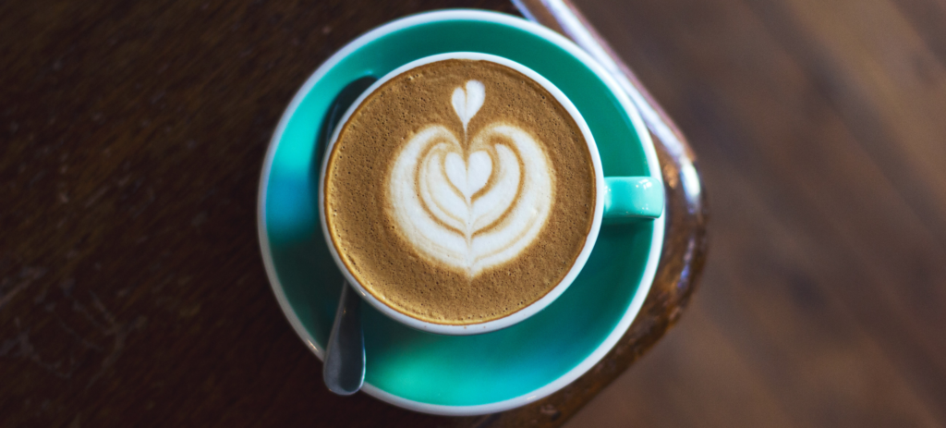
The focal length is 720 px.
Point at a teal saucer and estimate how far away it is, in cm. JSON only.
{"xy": [482, 354], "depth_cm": 27.2}
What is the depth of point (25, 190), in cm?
28.9
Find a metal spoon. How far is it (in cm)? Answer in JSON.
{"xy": [350, 303], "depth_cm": 26.3}
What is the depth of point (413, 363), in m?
0.27
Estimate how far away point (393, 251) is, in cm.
25.6
